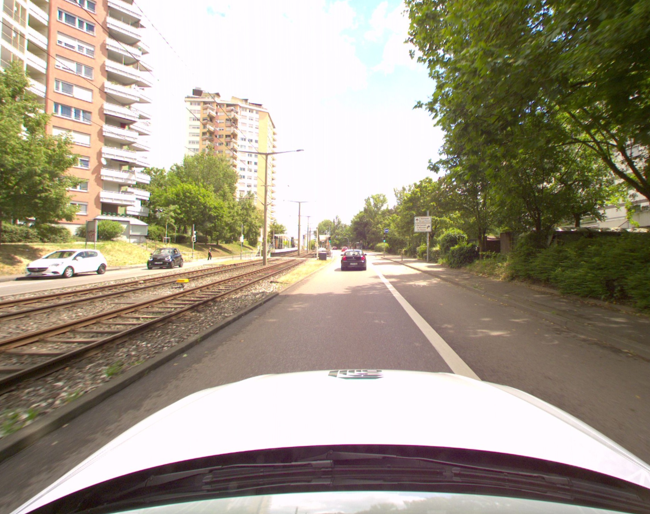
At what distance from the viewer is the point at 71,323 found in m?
6.87

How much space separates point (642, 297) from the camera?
6.26 m

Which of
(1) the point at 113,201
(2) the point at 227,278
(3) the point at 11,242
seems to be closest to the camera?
(2) the point at 227,278

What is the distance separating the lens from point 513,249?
41.5 feet

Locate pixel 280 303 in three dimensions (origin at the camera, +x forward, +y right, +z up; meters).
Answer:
(9.14, -1.16, -1.25)

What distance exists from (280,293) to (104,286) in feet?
23.0

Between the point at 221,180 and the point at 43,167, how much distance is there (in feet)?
155

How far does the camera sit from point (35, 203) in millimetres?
20170

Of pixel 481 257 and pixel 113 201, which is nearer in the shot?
pixel 481 257

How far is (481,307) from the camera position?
8013 millimetres

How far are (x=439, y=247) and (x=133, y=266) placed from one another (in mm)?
24172

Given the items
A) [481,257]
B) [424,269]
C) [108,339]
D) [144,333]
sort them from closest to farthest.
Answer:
[108,339]
[144,333]
[481,257]
[424,269]

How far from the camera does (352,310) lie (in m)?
7.94

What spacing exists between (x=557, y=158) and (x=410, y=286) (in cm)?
800

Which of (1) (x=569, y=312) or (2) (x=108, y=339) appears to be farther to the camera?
(1) (x=569, y=312)

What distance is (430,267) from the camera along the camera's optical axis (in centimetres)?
2111

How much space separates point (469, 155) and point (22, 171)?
26.1m

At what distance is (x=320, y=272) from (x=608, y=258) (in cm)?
1517

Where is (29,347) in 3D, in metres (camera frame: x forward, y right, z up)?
(5.75, -4.73, -1.42)

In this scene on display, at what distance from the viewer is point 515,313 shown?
7110 millimetres

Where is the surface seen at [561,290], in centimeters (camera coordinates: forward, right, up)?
(889, 678, -96)

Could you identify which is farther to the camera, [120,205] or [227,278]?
[120,205]

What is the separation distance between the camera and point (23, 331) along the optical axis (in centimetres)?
676
